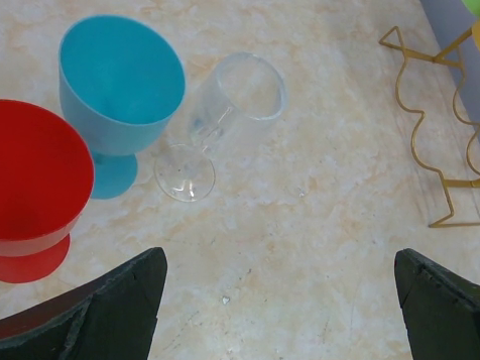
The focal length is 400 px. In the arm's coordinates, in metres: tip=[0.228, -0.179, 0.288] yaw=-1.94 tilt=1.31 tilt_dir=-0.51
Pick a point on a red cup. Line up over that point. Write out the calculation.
Red cup: at (21, 162)
Where the gripper would land: (148, 328)
Gap right in the image ≈ -0.116 m
Gap up in the image ≈ 0.086 m
Image right, in the arm's axes = (cos(yaw), sin(yaw)) = (cos(-1.94), sin(-1.94)) = (-0.361, -0.933)
Image up, in the arm's axes = (-sin(yaw), cos(yaw)) = (0.933, -0.361)
Move = gap right * image right + gap up * image up = -0.116 * (-0.361, -0.933) + 0.086 * (0.933, -0.361) = (0.122, 0.077) m
New position = tip + move = (0.228, -0.179) + (0.122, 0.077) = (0.350, -0.102) m
Length of the move = sqrt(0.122^2 + 0.077^2) = 0.144 m
Lined up to begin with (within 0.02 m)? 0.144 >= 0.02, so no
